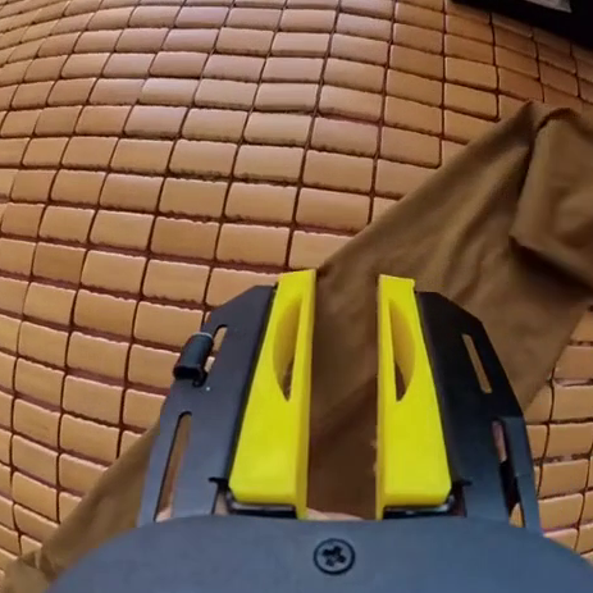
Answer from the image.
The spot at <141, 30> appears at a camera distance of 188 mm.
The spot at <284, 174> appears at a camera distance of 171 mm.
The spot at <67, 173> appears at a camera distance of 176 mm.
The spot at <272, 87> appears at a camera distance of 178 mm.
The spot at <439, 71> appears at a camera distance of 177 mm.
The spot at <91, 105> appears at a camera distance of 182 mm.
